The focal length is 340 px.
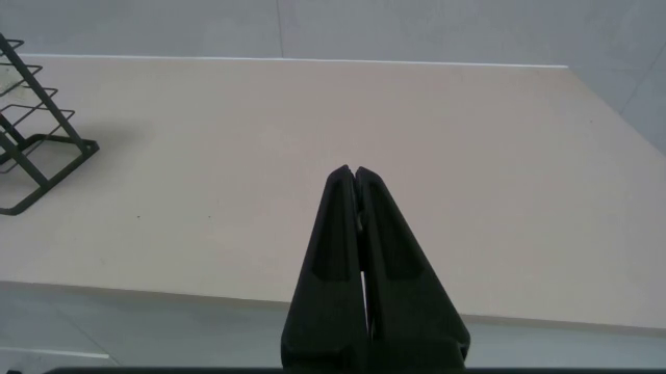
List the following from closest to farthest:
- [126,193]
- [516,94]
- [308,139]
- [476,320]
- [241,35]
[476,320]
[126,193]
[308,139]
[516,94]
[241,35]

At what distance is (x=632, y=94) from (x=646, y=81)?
33 mm

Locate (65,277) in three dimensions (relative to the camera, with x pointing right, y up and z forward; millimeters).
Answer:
(-270, -93, 339)

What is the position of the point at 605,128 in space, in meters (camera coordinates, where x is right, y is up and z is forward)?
(0.441, 0.093, 0.535)

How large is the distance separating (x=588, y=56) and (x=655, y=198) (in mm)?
444

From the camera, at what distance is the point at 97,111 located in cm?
58.1

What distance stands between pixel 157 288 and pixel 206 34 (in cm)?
59.3

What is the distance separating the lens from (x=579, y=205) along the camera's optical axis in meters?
0.409

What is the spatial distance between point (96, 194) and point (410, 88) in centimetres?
52.7

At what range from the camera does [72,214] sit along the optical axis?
1.322 ft

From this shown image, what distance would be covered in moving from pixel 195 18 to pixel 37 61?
38.0 centimetres

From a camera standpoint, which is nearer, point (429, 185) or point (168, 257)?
point (168, 257)

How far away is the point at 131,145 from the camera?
50.5 cm

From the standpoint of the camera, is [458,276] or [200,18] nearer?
[458,276]

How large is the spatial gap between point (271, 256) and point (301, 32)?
0.538m

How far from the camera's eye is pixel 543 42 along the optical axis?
70.2cm

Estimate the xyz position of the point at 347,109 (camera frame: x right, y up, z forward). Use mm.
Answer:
(27, 130, 571)

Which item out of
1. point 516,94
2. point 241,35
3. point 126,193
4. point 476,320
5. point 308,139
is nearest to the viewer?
point 476,320

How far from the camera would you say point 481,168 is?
0.458 metres

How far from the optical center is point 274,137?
51.2 centimetres

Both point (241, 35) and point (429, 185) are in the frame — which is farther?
point (241, 35)

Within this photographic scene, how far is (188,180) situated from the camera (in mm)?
445

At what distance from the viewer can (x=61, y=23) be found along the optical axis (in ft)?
2.381
